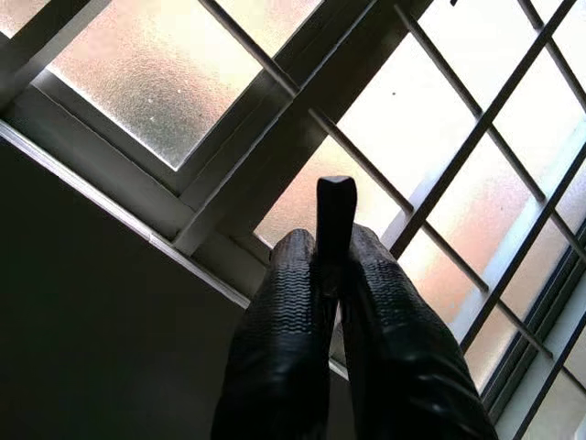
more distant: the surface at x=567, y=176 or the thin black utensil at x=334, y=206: The surface at x=567, y=176.
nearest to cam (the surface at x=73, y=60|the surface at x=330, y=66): The surface at x=73, y=60.
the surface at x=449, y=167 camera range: 46.9 centimetres.
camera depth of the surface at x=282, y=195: 42.7 centimetres.
